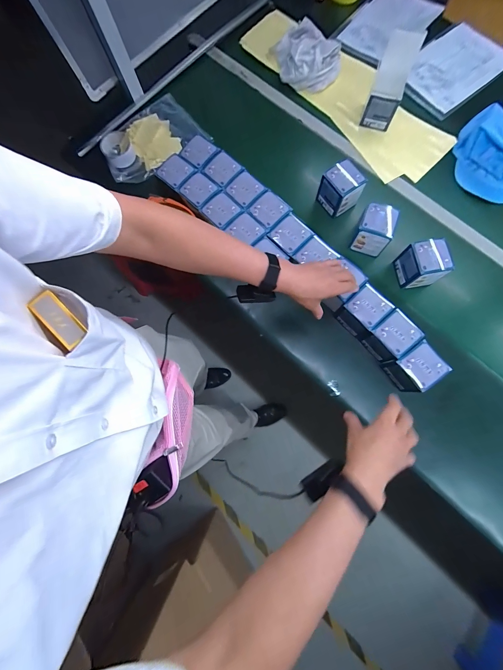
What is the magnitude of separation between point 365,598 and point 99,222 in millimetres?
1835

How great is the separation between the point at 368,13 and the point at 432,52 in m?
0.30

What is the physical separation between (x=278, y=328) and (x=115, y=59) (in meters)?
1.02

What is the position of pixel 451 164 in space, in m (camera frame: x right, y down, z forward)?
(0.636, -0.541, 0.846)

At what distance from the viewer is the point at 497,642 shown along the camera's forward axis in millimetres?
1060

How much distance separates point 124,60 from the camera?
0.91 meters

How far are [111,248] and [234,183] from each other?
0.46 meters

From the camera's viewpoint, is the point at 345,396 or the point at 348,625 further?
the point at 348,625

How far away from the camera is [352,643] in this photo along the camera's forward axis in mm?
1204

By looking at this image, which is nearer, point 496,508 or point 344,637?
point 496,508

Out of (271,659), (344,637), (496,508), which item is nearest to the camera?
(271,659)

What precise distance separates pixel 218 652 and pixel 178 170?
86.3cm

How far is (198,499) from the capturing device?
1.27 meters

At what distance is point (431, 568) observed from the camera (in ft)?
4.11

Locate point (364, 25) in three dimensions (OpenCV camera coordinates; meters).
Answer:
(0.422, -1.152, 0.997)

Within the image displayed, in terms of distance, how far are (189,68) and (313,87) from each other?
435 millimetres

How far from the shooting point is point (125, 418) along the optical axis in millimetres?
317

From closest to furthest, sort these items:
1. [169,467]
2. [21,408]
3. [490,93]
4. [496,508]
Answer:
1. [21,408]
2. [169,467]
3. [496,508]
4. [490,93]

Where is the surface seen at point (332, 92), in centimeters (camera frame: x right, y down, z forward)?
(29.1, -86.3, 95.6)

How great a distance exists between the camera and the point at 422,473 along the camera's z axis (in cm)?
62.6

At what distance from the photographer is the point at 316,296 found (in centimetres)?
48.2

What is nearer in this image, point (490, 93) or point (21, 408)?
point (21, 408)

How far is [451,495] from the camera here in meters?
0.62
